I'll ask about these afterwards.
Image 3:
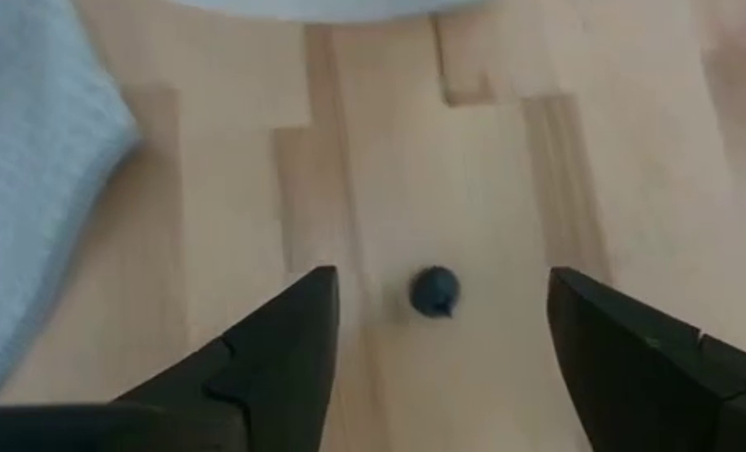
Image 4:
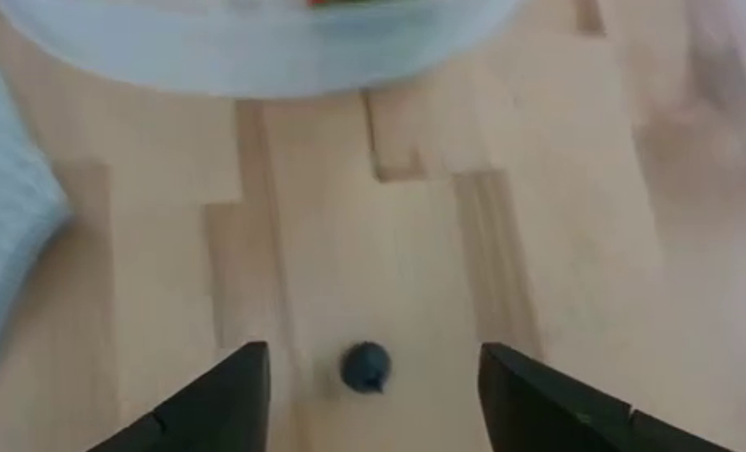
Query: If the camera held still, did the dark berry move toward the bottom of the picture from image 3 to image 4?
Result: Yes.
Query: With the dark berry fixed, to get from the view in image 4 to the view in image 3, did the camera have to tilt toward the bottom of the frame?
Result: Yes.
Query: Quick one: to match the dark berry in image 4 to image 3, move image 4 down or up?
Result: Up.
